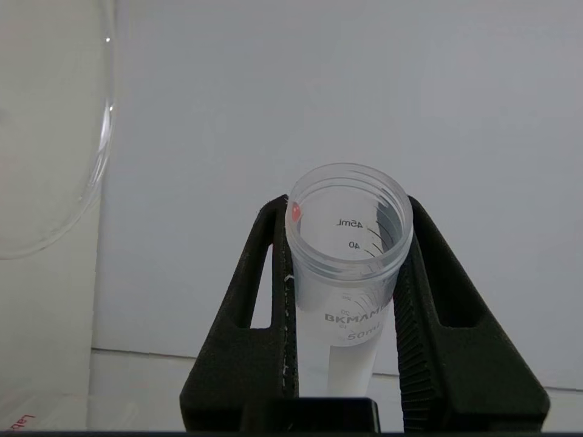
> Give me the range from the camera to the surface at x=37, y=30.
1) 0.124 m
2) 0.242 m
2
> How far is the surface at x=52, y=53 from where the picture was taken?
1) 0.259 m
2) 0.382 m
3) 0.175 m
1
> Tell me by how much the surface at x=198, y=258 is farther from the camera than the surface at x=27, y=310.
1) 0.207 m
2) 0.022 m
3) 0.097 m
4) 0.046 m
3
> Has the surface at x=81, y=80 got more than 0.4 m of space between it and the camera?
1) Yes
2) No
2
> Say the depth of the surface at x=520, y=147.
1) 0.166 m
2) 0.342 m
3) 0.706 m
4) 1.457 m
2
